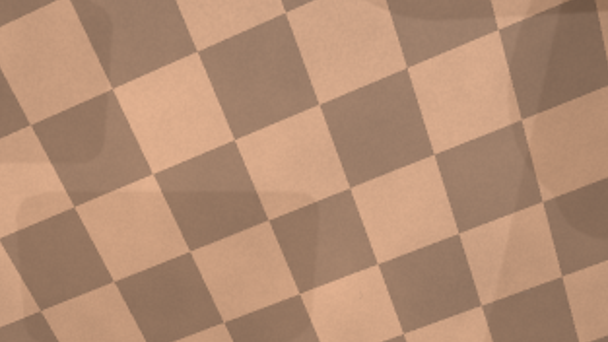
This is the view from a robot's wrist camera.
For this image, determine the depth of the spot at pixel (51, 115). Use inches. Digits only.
5.1

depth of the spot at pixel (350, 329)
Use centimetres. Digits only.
14.8

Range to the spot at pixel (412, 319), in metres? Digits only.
0.149

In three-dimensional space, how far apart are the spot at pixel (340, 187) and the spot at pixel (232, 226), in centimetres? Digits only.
3.1

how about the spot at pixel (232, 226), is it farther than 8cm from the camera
Yes

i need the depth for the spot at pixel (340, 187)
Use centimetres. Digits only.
14.1

